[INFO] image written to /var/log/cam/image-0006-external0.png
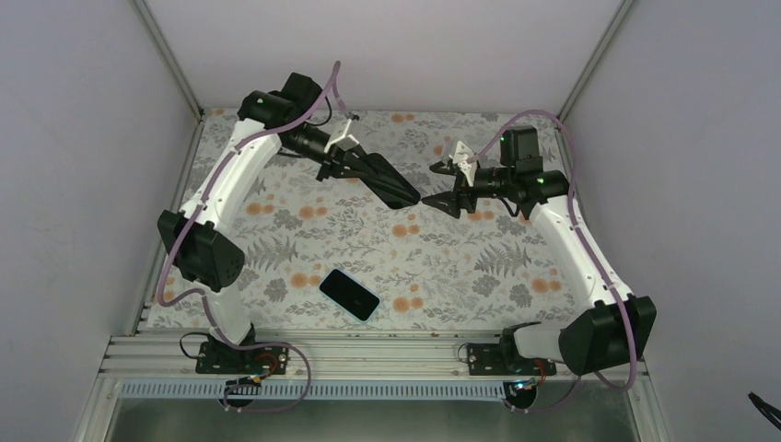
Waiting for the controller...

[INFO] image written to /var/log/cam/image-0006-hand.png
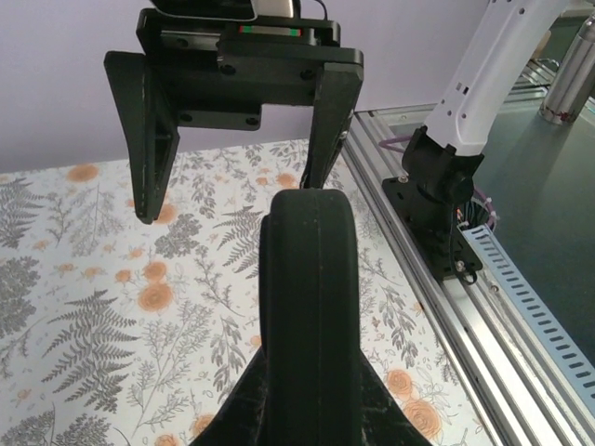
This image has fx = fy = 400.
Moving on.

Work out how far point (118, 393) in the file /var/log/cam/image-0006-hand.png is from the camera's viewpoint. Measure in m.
about 0.412 meters

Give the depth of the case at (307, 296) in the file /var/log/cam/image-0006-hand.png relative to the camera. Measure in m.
about 0.064 meters

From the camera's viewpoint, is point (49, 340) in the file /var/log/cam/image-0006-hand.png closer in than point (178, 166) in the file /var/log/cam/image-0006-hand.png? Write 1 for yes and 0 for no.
1

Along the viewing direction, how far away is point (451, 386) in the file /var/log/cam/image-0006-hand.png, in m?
about 0.428 meters

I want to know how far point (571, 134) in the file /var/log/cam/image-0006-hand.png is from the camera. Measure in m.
about 0.767 meters

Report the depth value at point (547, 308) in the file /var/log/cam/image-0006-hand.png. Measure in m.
about 0.495 meters

